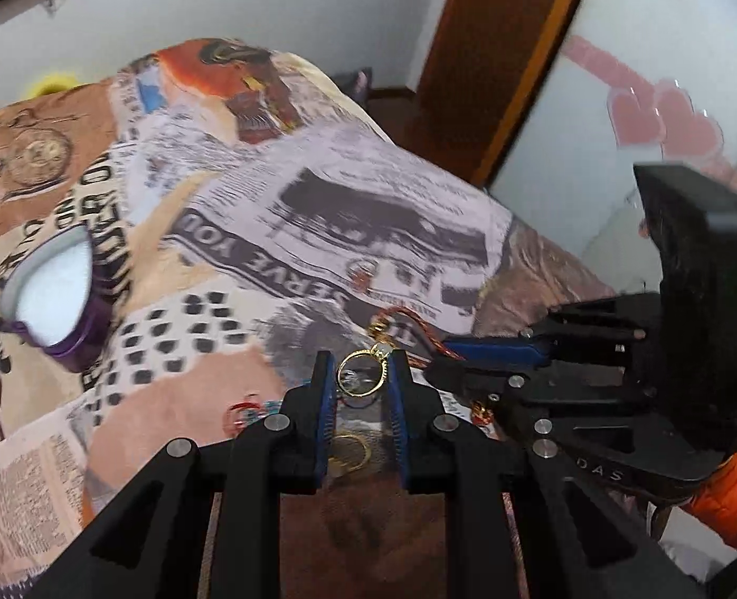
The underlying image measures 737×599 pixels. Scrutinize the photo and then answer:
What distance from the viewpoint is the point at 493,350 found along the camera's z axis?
0.500ft

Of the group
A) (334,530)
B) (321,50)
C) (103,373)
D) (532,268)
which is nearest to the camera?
(334,530)

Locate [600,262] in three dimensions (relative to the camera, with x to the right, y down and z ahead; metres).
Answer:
(0.716, -0.101, 0.812)

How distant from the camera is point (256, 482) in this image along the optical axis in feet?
0.20

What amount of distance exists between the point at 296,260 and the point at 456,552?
0.19 metres

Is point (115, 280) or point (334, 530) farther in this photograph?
point (115, 280)

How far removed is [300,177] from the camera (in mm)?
262

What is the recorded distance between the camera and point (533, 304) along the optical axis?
21.2cm

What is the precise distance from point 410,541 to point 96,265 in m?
0.24

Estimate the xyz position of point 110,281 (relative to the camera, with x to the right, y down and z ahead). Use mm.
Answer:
(-189, -10, 182)

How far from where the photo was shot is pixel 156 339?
0.14 m

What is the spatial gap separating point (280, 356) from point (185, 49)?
2.350 ft

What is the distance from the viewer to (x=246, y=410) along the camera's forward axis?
131 millimetres

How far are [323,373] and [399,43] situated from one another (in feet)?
7.10

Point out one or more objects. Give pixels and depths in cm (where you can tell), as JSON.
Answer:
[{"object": "bed", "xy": [267, 235], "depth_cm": 20.9}, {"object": "door", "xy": [500, 45], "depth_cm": 126.4}, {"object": "gold ring", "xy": [360, 373]}]

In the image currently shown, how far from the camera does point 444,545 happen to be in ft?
0.31

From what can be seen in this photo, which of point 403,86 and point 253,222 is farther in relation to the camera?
point 403,86

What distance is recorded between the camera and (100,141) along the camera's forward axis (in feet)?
1.13
